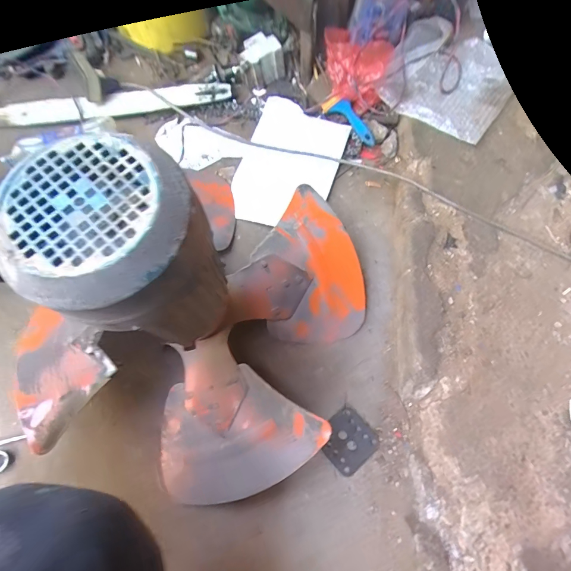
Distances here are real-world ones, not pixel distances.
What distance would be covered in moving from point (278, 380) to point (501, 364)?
35.6 centimetres

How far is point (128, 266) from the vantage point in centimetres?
23.9

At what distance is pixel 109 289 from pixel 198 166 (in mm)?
555

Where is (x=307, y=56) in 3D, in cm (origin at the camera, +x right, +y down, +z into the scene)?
(4.5, -47.0, 68.6)

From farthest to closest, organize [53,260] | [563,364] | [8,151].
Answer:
[8,151] > [563,364] > [53,260]

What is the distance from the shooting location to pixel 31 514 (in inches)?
7.15

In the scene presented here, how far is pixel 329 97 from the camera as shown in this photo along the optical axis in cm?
68.7

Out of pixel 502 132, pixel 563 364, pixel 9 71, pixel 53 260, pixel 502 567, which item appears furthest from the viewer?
pixel 9 71

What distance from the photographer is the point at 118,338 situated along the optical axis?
0.532 meters

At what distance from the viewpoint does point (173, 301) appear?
0.301 meters

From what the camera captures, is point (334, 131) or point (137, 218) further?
point (334, 131)

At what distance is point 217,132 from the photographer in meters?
0.746

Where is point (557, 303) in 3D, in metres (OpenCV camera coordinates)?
(0.452, 0.029, 0.557)

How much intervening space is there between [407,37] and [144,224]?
685 mm

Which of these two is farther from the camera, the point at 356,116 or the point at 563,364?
the point at 356,116

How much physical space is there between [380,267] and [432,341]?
167 millimetres

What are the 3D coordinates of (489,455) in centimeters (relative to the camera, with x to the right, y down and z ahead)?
(29.6, 24.7, 48.5)

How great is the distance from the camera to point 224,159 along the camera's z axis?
70.8 cm

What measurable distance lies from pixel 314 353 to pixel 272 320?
95 millimetres

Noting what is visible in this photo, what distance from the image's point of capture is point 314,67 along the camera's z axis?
705mm

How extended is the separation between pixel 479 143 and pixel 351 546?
71.8 cm

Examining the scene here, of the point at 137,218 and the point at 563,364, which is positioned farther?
the point at 563,364

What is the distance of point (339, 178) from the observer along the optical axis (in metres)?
0.682
